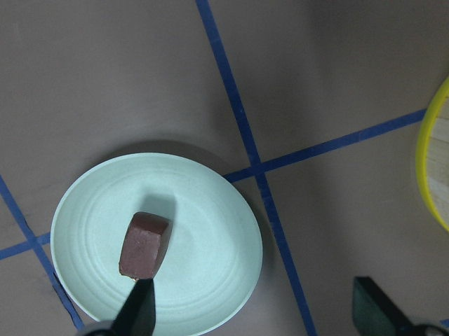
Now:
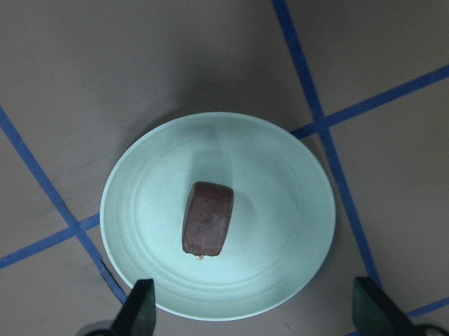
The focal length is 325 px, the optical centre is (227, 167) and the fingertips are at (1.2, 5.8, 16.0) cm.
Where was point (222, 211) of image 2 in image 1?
[155, 241]
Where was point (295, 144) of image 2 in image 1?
[228, 186]
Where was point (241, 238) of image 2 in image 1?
[181, 265]
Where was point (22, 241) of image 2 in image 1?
out of view
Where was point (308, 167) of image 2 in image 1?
[240, 207]
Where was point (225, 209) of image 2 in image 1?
[157, 239]
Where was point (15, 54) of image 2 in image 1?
out of view
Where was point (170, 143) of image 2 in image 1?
[120, 174]
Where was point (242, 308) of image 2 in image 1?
[176, 330]
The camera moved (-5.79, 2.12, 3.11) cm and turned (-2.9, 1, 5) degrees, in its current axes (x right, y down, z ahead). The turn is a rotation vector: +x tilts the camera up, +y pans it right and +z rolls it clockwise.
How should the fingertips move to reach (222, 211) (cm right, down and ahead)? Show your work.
Same point in image 1: (155, 241)
Lens distortion: small
With the camera's turn undone = (155, 241) rotated by (2.9, -1, -5) degrees = (156, 230)
Parallax in x = 156 - 222 = -66 px
Pixels from centre = 156 - 227 = -71 px
Depth = (focal length · move right - pixels from centre · move ahead) / parallax = (325 · (-5.79) - (-71) · 3.11) / (-66) = (-1881.75 - (-220.81)) / (-66) = -1660.94 / (-66) = 25.2 cm
Right of the camera = (x - centre x) · depth / focal length = (222 - 227) · 25.2 / 325 = -0.4 cm
Down from the camera = (y - centre y) · depth / focal length = (211 - 167) · 25.2 / 325 = 3.4 cm
Offset = (right, down, depth) - fingertips = (-0.4, 3.4, 25.2) - (1.2, 5.8, 16.0) = (-1.6, -2.4, 9.2) cm
Between the fingers? no
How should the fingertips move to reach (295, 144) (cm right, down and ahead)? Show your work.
Same point in image 1: (228, 186)
Lens distortion: small
With the camera's turn undone = (228, 186) rotated by (2.9, -1, -5) degrees = (223, 170)
Parallax in x = 223 - 295 = -72 px
Pixels from centre = 223 - 227 = -4 px
Depth = (focal length · move right - pixels from centre · move ahead) / parallax = (325 · (-5.79) - (-4) · 3.11) / (-72) = (-1881.75 - (-12.44)) / (-72) = -1869.31 / (-72) = 26.0 cm
Right of the camera = (x - centre x) · depth / focal length = (295 - 227) · 26.0 / 325 = 5.4 cm
Down from the camera = (y - centre y) · depth / focal length = (144 - 167) · 26.0 / 325 = -1.8 cm
Offset = (right, down, depth) - fingertips = (5.4, -1.8, 26.0) - (1.2, 5.8, 16.0) = (4.2, -7.6, 10.0) cm
Between the fingers? no
